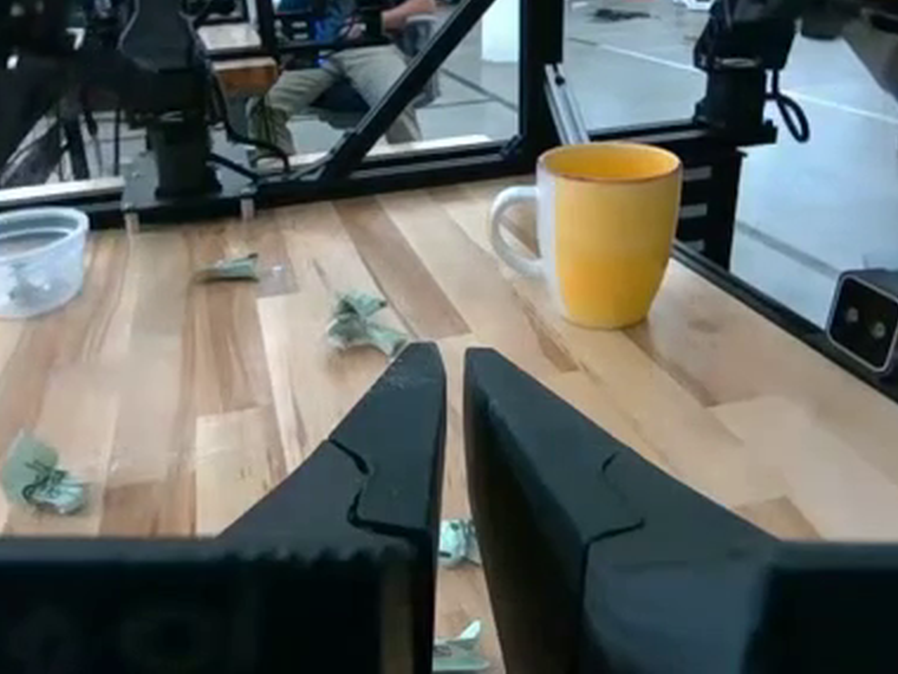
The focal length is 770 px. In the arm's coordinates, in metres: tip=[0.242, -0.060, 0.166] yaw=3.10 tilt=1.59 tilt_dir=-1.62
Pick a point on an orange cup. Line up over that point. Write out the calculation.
Orange cup: pixel (610, 232)
Spot straight below the gripper: below the picture
Error right in the picture ≈ 0.114 m
Error up in the picture ≈ 0.337 m
Picture right, in the arm's axes = (cos(yaw), sin(yaw)) = (cos(3.10), sin(3.10)) = (-0.999, 0.042)
Picture up, in the arm's axes = (-sin(yaw), cos(yaw)) = (-0.042, -0.999)
Move = error right · picture right + error up · picture up = 0.114 · (-0.999, 0.042) + 0.337 · (-0.042, -0.999) = (-0.128, -0.332) m
New position = tip + move = (0.242, -0.060) + (-0.128, -0.332) = (0.114, -0.392) m
Length of the move = √((-0.128)² + (-0.332)²) = 0.356 m
Lined up before moving (within 0.02 m)? 0.356 ≥ 0.02, so no
